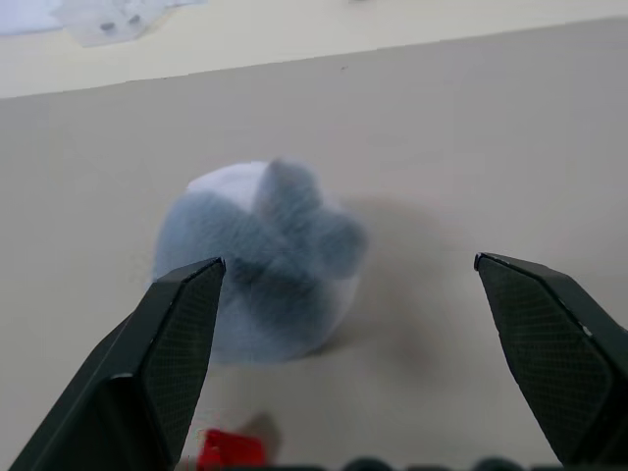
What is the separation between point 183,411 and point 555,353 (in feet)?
0.233

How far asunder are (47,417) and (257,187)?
73 millimetres

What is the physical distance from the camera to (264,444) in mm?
120

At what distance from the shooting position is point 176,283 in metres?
0.078

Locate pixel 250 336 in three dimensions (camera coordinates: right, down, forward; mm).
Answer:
(-17, 29, 115)

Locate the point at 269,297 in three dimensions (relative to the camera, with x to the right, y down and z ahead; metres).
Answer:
(-0.011, 0.018, 0.111)

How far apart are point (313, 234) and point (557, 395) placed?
0.216 ft

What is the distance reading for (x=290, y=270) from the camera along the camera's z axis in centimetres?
10.9

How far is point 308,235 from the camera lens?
0.109 m

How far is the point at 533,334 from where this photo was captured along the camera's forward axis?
7.9 cm

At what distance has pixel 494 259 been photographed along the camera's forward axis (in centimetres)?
9.8

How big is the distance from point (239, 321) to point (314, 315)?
2.2 cm

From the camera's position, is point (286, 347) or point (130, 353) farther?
point (286, 347)

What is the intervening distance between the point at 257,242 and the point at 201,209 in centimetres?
2.2

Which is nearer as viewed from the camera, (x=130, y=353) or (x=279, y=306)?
(x=130, y=353)

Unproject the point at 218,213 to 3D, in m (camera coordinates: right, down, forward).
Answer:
(-0.026, -0.007, 0.115)

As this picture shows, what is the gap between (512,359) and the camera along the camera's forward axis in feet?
0.290

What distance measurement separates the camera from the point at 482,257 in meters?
0.104

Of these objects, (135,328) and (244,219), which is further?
(244,219)

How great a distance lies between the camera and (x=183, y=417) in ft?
0.242

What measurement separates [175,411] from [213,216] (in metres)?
0.059
